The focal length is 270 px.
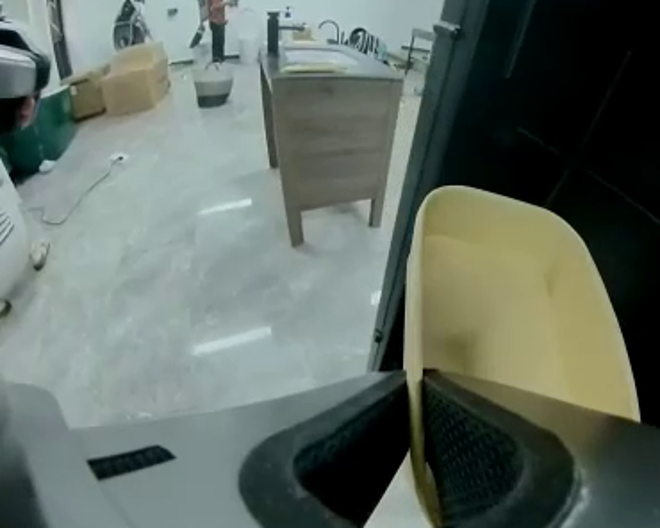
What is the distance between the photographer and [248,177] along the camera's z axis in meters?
1.726

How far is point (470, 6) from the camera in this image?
0.100m

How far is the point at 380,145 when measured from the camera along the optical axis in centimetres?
102.7

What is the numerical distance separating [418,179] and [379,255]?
1.090 m

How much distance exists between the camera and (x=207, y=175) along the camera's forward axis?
5.759 feet

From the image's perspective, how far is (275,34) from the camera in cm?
91.0

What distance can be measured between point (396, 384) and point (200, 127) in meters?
2.785

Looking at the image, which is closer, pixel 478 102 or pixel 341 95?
pixel 478 102

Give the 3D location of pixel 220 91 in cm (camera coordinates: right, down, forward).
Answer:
(-124.2, -172.8, 256.9)

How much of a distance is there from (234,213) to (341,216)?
0.584 meters

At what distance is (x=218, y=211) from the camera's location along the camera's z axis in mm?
1514

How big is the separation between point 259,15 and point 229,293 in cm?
471.6

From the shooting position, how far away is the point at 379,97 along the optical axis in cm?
85.9

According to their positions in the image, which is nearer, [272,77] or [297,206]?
[272,77]

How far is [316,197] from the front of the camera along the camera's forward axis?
45.34 inches

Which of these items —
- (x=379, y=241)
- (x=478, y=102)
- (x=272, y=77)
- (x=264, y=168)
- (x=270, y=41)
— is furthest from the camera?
(x=264, y=168)

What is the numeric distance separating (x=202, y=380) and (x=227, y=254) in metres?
0.580

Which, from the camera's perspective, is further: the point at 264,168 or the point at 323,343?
the point at 264,168

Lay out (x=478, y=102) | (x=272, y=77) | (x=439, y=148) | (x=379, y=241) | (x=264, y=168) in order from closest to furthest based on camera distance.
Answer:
(x=478, y=102) < (x=439, y=148) < (x=272, y=77) < (x=379, y=241) < (x=264, y=168)

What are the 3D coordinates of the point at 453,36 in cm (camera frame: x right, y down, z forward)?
(6.5, -13.9, 11.8)

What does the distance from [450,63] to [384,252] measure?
3.867ft

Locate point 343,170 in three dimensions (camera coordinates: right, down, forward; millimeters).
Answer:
(44, -382, 1081)

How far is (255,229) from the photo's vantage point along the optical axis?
55.66 inches
